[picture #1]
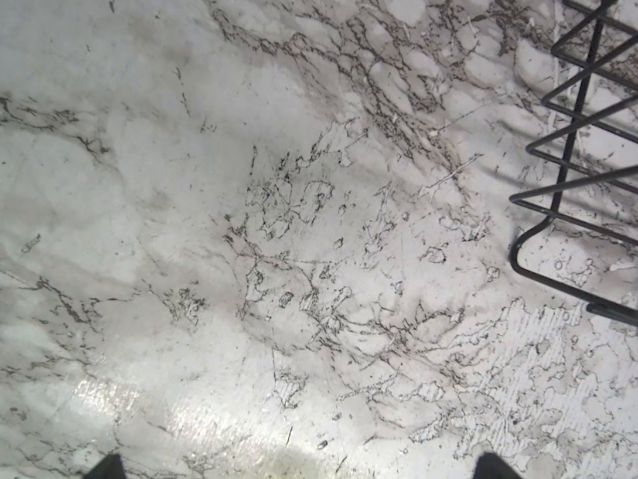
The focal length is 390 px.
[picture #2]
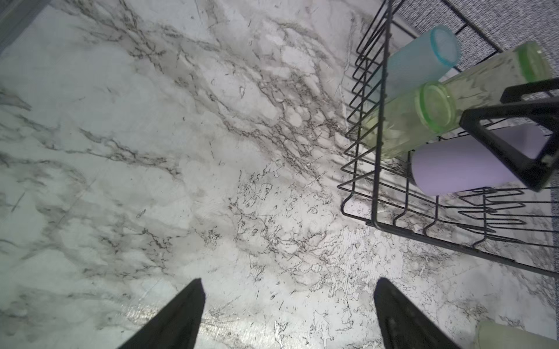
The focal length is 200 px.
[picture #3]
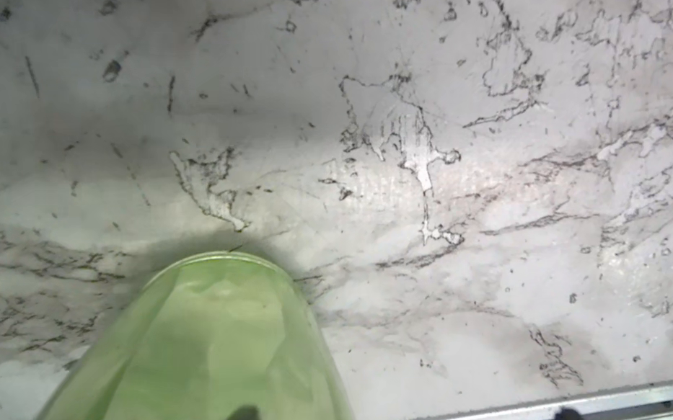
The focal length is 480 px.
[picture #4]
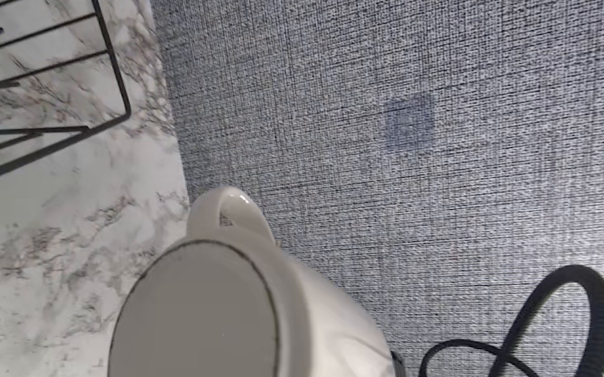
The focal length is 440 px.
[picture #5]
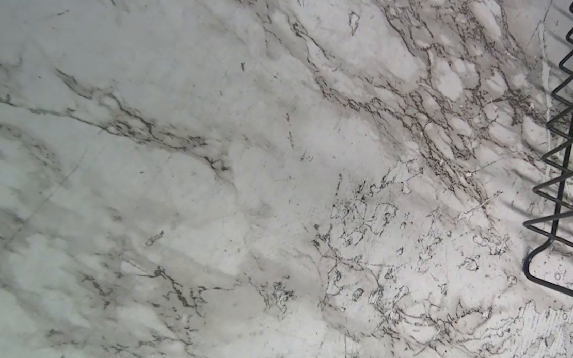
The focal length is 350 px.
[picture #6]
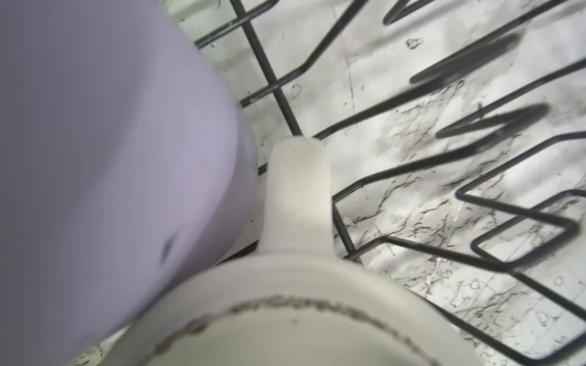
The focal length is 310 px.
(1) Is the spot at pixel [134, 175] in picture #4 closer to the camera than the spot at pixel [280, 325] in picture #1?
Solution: no
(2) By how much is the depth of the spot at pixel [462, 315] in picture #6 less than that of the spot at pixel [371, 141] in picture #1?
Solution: 47 millimeters
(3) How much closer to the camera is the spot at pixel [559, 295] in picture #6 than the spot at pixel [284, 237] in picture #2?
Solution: 85 millimeters
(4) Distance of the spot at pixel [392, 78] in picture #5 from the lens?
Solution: 249 millimeters
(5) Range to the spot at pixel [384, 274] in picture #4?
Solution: 738 millimeters
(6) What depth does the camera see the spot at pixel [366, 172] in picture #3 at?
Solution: 161 millimeters
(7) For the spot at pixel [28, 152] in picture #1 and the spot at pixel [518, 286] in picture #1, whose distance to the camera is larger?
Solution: the spot at pixel [518, 286] in picture #1
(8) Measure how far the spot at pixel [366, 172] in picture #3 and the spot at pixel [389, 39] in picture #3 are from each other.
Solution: 41 millimeters
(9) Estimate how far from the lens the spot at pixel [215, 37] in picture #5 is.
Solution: 244 millimeters
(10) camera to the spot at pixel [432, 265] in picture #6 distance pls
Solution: 168 millimeters
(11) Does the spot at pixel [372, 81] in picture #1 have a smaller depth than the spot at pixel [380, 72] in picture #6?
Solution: no
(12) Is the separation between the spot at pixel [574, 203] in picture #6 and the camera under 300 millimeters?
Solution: yes
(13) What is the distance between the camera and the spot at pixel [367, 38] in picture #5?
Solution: 252 millimeters
